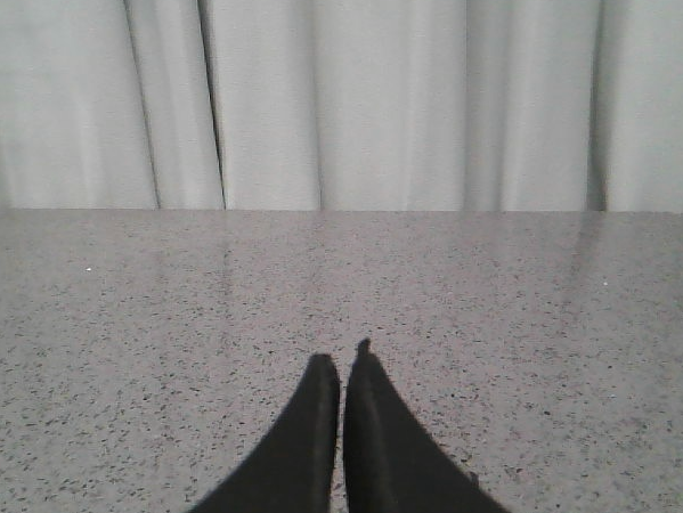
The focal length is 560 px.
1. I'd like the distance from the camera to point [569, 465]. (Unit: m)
0.249 m
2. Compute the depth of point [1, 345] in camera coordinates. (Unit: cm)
35.4 cm
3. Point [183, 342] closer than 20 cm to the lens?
no
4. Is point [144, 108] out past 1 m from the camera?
no
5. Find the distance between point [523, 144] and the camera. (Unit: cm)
59.2 cm
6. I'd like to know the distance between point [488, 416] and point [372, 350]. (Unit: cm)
8.0 cm
